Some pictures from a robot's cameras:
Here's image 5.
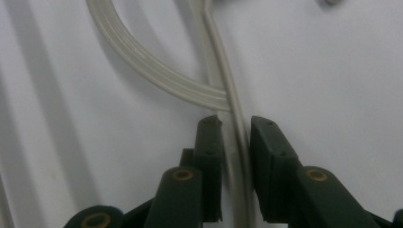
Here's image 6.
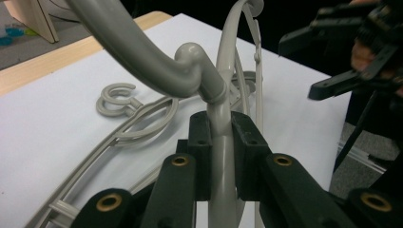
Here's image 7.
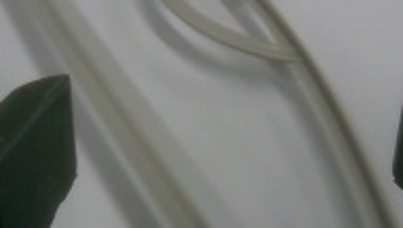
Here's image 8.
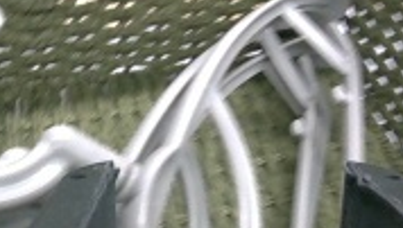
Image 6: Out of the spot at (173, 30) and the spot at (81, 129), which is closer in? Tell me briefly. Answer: Closer: the spot at (81, 129)
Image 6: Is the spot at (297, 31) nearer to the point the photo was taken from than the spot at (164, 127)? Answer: Yes.
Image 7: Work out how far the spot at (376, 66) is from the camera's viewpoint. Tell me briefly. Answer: About 0.226 m from the camera.
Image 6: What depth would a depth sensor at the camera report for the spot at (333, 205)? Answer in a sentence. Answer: The depth is 0.051 m.
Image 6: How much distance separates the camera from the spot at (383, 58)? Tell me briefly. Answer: Somewhere near 0.192 m.
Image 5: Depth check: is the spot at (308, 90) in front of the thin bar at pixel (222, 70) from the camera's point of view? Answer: No.
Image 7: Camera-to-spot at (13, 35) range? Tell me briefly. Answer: Depth: 0.220 m.
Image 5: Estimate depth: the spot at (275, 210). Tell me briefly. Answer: Approximately 0.072 m.
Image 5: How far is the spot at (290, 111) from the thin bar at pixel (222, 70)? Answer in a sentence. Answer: They're about 0.042 m apart.
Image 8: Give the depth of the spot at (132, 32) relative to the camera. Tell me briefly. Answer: Estimated at 0.293 m.
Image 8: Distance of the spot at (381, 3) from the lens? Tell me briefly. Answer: Close to 0.297 m.
